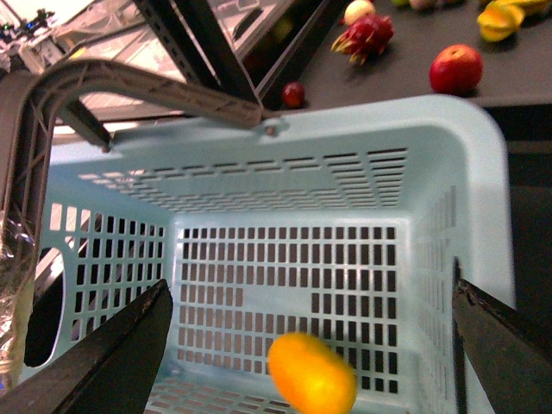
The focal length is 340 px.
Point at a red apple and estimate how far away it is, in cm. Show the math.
Location: (456, 68)
Endpoints: (430, 65), (482, 72)
Apparent size = sqrt((482 - 430)**2 + (72 - 65)**2) = 52 px
Real size ~ 9.4 cm
Distance = focal length * real size / apparent size = 340 * 9.4 / 52 = 61.5 cm
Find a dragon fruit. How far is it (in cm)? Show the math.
Location: (366, 36)
Endpoints: (350, 55), (387, 16)
Apparent size = sqrt((387 - 350)**2 + (55 - 16)**2) = 54 px
Real size ~ 14.0 cm
Distance = focal length * real size / apparent size = 340 * 14.0 / 54 = 88.1 cm
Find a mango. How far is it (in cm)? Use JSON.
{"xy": [312, 375], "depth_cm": 33.0}
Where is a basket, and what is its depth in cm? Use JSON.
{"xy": [457, 139], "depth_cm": 18.2}
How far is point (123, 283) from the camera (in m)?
0.390
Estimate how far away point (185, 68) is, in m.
0.678
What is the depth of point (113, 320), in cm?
7.9
